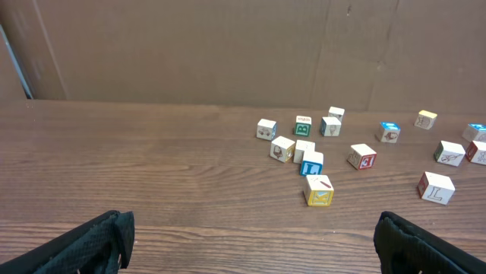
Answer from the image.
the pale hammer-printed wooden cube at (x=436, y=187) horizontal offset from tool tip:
26.7 cm to the right
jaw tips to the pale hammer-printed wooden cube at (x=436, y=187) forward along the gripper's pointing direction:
20.3 cm
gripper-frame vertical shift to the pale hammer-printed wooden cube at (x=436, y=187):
13.8 cm down
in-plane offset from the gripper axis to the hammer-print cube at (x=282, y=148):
6.4 cm to the right, 12.2 cm down
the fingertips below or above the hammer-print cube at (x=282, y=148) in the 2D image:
below
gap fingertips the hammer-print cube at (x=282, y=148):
31.9 cm
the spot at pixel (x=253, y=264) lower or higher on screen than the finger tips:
lower
